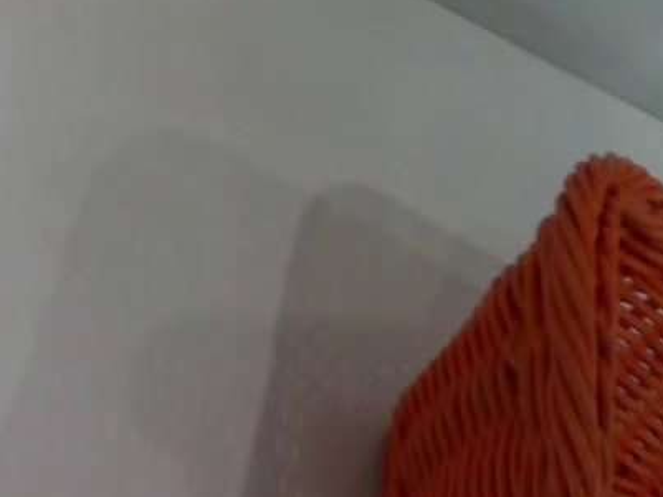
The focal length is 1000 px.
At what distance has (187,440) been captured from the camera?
0.25 meters

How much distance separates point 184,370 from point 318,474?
46 mm

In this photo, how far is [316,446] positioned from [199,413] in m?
0.04

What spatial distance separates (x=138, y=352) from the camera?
0.25m

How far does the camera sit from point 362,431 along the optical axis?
284 mm

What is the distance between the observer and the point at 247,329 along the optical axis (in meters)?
0.28

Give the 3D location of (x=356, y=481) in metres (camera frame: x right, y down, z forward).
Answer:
(0.007, 0.064, 0.275)

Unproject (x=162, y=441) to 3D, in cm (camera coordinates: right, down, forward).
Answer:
(-4.1, 4.7, 24.5)

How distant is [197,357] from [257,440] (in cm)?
2.7

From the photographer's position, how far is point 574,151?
1.399ft

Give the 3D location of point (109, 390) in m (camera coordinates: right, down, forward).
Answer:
(-0.053, 0.034, 0.243)

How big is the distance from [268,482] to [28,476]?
0.06 meters

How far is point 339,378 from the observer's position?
0.29 meters

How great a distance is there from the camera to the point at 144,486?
0.24 metres

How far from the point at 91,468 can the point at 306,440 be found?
63mm

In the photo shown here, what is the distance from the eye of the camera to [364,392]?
29.1 cm

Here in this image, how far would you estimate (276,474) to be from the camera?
261mm

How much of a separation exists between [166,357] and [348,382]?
5.8 cm
